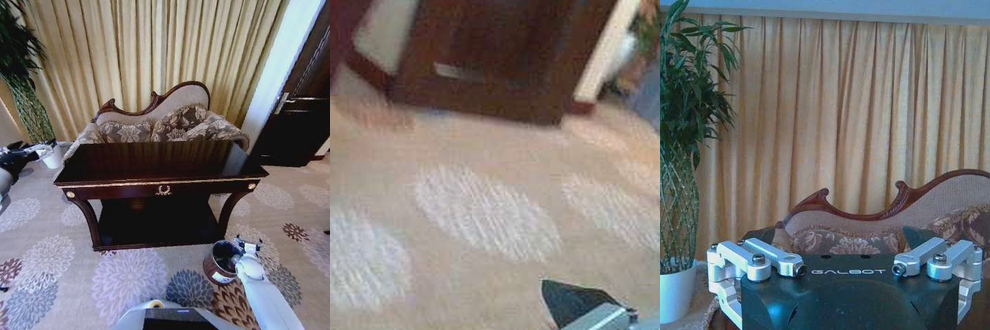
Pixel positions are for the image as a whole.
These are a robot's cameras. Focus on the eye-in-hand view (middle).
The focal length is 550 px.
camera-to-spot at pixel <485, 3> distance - 2.0 meters
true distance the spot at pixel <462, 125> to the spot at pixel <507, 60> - 0.3 meters
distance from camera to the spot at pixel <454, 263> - 1.3 meters
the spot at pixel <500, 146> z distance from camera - 2.1 meters
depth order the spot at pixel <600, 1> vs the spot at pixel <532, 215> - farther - The spot at pixel <600, 1>
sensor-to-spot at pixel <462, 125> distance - 2.1 meters
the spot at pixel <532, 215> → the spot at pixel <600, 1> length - 1.1 meters
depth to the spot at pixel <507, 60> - 2.2 meters
